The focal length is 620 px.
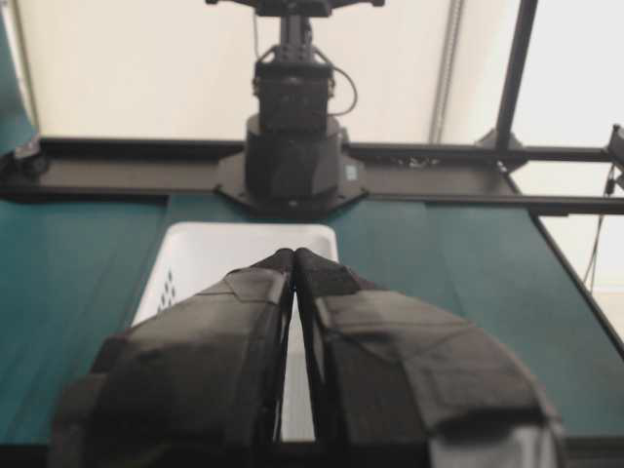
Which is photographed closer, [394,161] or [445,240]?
[445,240]

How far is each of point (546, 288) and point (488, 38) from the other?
65.2cm

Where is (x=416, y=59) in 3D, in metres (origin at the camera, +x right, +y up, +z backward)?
(0.215, 0.315, -1.143)

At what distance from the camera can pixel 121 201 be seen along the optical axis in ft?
2.51

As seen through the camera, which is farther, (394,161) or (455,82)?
(455,82)

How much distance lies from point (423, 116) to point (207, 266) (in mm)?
772

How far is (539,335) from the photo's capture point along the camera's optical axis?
1.851 feet

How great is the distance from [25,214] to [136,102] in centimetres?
47.8

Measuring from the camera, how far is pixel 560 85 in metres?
1.21

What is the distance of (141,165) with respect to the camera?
0.83 meters

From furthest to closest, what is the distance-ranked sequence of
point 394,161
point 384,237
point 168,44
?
point 168,44, point 394,161, point 384,237

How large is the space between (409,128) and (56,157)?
0.67m

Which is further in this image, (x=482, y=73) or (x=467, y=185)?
(x=482, y=73)

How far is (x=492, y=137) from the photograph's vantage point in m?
0.88

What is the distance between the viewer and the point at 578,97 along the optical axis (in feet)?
3.99

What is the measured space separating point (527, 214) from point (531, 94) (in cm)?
56.2

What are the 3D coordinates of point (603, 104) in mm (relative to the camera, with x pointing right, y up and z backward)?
(601, 248, -1216)

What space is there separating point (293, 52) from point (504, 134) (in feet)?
1.23

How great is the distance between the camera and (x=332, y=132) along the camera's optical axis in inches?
27.18

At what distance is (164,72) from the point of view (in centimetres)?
113.4

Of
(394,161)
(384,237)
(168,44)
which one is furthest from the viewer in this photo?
(168,44)

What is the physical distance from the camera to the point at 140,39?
110.5cm

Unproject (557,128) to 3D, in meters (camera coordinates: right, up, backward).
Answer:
(0.522, 0.207, -1.250)
